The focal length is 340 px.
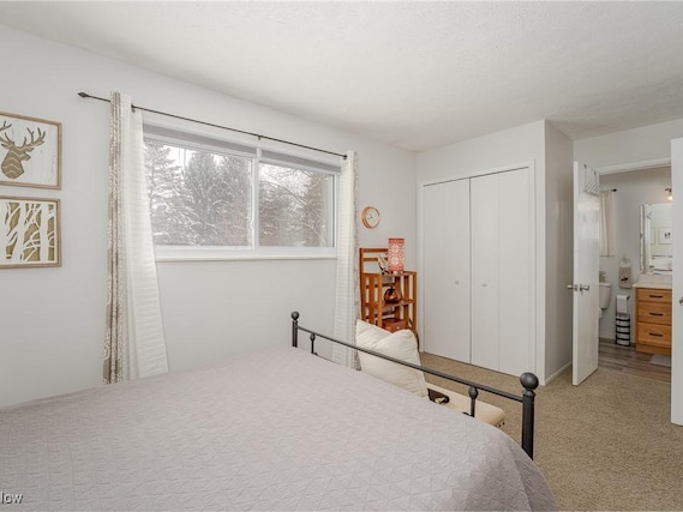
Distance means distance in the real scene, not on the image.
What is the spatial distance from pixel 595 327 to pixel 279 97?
12.8ft

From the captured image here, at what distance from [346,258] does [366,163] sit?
1155mm

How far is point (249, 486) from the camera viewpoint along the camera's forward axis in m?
0.99

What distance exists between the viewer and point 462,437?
1.22m

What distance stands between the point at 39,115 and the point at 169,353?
1.66 m

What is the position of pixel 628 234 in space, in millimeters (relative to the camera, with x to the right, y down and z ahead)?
(4110, -311, 4916)

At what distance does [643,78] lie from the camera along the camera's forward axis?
249 cm

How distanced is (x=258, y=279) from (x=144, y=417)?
159 centimetres

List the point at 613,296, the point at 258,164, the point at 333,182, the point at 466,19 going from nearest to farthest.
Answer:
the point at 466,19 → the point at 258,164 → the point at 333,182 → the point at 613,296

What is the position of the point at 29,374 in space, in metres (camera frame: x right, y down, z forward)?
(-1.78, 0.68, 1.93)

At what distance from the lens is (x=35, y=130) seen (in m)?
1.95

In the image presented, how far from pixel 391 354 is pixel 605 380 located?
287 centimetres

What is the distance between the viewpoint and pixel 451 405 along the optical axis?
196cm

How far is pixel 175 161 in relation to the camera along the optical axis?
258cm

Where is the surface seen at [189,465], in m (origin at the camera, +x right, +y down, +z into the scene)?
(-0.49, 0.67, 1.09)

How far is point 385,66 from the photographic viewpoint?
2323 millimetres

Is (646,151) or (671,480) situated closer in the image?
(671,480)

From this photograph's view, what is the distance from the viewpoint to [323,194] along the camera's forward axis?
356 cm

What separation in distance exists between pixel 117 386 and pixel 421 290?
346cm

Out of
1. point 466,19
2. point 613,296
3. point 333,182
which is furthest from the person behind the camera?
point 613,296

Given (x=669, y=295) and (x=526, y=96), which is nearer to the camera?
(x=526, y=96)

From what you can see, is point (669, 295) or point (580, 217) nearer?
point (580, 217)

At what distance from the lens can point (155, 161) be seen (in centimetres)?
249
